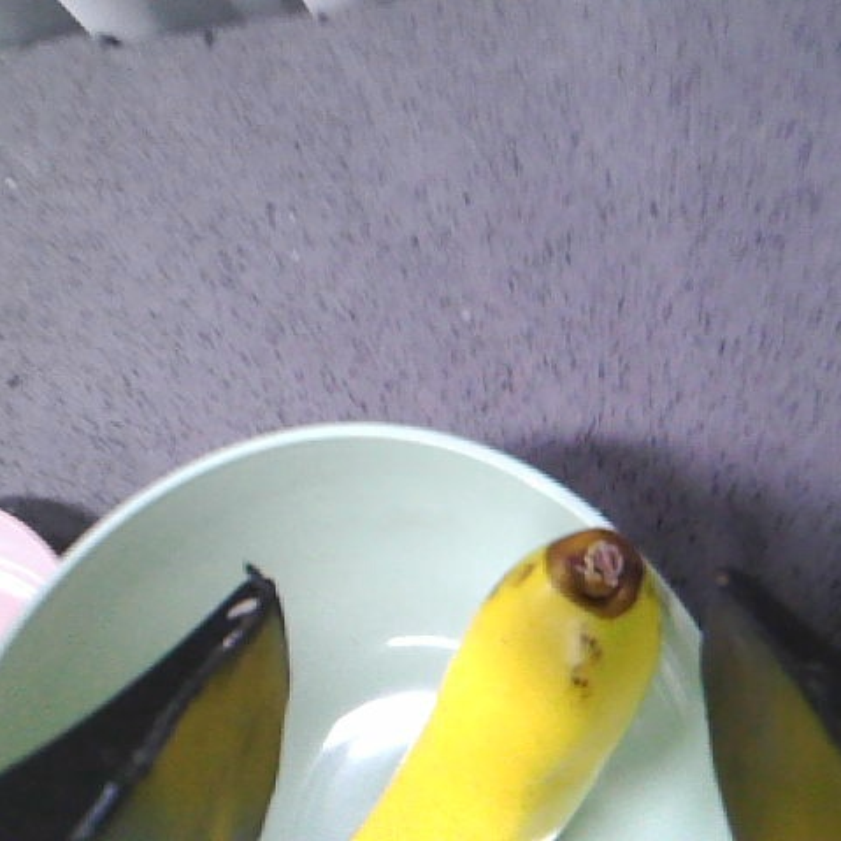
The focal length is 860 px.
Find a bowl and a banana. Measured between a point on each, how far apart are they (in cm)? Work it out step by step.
Bowl: pixel (383, 529), depth ≈ 24.0 cm
Banana: pixel (552, 669), depth ≈ 15.6 cm
Offset across the image ≈ 4.2 cm
Depth offset = 24.0 - 15.6 = 8.4 cm
Distance = √(offset across the image² + depth offset²) = √(4.2² + 8.4²) = 9.4 cm
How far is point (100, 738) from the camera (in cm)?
7.7
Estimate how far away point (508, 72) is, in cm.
37.2
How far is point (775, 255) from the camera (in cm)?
30.1
